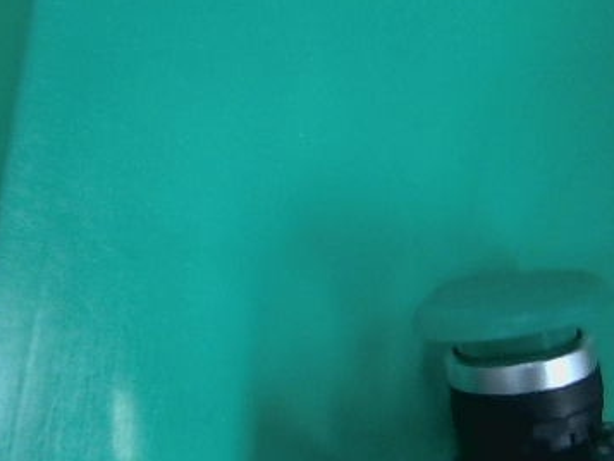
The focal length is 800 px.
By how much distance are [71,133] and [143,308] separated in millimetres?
42

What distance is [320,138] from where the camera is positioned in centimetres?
18.0

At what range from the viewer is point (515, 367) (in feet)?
0.501

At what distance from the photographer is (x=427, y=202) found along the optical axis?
0.182 meters

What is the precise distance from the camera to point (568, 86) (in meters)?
0.184

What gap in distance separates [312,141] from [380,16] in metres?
0.031

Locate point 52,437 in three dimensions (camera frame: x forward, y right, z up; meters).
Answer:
(0.176, -0.058, -0.047)

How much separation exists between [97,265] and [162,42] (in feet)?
0.169

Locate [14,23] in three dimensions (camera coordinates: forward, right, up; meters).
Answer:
(0.172, -0.063, 0.045)

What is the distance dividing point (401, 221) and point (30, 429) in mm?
97

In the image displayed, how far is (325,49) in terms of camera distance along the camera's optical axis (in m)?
0.180

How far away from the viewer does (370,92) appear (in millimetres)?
181

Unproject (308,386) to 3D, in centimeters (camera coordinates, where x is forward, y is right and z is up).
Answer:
(18.0, 0.0, -3.5)

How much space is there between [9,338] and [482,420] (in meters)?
0.104

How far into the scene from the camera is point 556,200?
7.23 inches

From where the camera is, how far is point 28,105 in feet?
0.578

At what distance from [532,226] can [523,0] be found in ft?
0.160

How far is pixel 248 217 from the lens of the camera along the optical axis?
17.9cm
